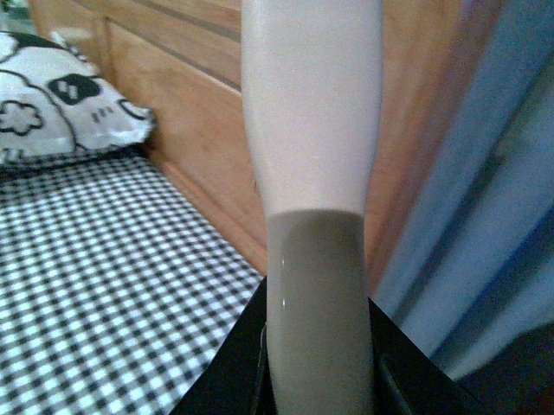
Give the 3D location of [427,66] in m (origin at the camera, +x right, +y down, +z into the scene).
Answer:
(0.131, -0.127, 0.298)

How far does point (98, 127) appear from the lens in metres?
0.656

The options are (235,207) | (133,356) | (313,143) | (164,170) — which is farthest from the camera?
(164,170)

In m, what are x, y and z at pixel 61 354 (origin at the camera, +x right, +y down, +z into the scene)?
(-0.251, 0.167, 0.397)

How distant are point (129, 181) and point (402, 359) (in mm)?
707

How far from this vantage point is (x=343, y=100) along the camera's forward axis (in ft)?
0.277

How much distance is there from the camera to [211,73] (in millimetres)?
522

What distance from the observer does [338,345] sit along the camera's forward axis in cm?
6.8

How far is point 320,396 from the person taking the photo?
0.065 metres

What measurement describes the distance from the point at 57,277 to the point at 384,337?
0.527 meters

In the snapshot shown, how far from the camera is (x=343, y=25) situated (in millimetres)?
87

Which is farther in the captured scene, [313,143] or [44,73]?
[44,73]

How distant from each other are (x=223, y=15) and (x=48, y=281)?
436 mm

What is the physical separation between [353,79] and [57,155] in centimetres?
69.6

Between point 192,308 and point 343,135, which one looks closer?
point 343,135

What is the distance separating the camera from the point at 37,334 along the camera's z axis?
16.26 inches

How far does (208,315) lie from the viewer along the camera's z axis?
1.511 ft

